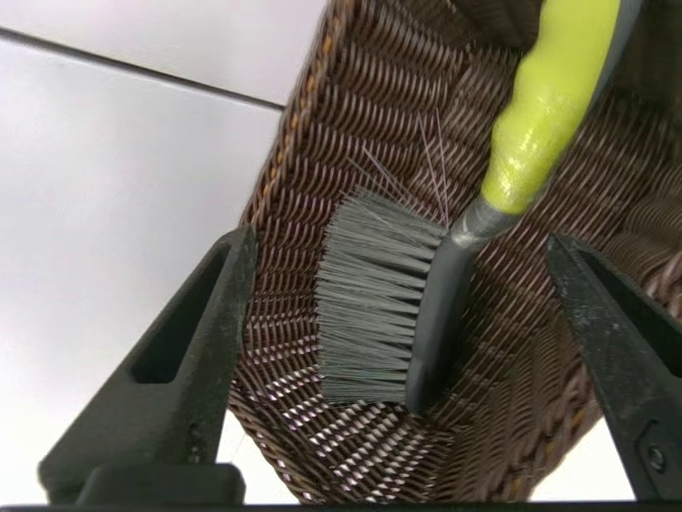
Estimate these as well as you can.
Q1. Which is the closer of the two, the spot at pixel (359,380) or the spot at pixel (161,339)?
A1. spot at pixel (161,339)

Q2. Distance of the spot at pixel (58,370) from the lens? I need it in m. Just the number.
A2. 0.259

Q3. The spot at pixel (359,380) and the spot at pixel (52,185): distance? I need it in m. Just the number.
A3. 0.185

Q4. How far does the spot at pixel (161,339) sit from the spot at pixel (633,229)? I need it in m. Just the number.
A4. 0.212

